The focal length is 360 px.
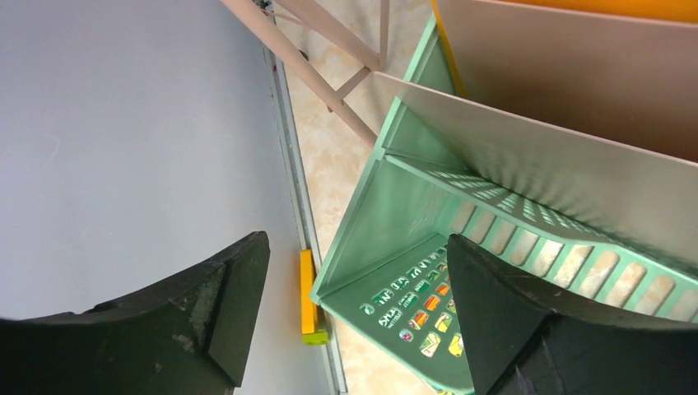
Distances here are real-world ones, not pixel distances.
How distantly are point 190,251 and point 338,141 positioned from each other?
227 millimetres

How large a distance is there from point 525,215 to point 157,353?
6.21 inches

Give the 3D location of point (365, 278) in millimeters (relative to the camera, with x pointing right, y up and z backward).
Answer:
(6, -50, -220)

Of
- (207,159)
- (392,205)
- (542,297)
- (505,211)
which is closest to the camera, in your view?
(542,297)

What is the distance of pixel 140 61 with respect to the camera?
0.375 meters

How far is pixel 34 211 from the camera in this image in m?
0.267

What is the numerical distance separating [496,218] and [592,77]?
0.291m

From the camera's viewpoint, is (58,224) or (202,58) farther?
(202,58)

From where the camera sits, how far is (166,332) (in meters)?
0.071

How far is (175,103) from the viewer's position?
407 millimetres

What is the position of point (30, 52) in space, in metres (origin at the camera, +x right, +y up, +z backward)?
(-0.264, 0.118, -0.286)

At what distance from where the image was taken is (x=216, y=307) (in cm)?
9.6

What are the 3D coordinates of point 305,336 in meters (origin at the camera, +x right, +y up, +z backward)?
(-0.064, -0.179, -0.459)

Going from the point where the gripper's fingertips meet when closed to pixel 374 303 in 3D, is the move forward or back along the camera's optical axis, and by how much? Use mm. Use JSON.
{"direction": "forward", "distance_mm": 49}

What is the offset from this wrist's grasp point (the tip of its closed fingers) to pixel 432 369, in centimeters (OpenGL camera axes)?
(3.6, -6.0, -1.4)

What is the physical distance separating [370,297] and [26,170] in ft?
0.914

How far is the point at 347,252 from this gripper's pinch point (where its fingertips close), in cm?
4.2

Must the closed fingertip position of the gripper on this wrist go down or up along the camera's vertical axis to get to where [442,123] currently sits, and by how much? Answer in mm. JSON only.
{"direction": "up", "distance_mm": 52}

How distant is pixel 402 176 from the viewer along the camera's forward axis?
203 mm

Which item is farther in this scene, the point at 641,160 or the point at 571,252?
the point at 571,252

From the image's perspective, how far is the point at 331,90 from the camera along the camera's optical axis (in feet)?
0.966

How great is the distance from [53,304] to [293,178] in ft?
1.084

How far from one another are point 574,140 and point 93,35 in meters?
0.415

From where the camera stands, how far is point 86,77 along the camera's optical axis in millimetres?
322

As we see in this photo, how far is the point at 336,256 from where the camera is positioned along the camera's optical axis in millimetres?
181

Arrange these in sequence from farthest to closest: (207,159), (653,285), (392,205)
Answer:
1. (207,159)
2. (653,285)
3. (392,205)

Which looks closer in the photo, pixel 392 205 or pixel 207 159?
pixel 392 205
